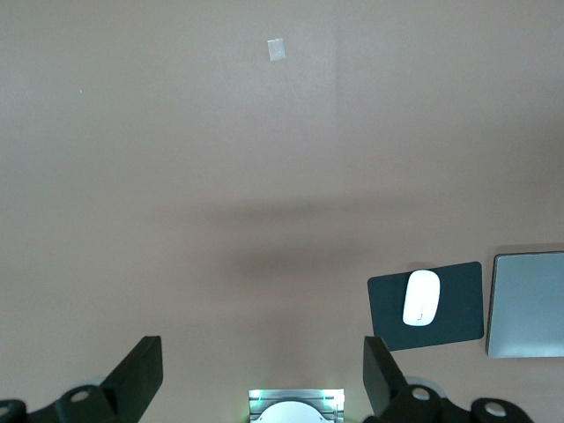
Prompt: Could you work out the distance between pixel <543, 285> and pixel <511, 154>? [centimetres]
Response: About 24.9 cm

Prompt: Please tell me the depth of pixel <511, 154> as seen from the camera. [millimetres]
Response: About 559 mm

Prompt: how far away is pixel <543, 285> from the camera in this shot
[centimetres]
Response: About 61.0 cm

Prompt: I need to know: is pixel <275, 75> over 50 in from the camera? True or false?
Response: False

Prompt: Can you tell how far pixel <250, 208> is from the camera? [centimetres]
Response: About 60.0 cm

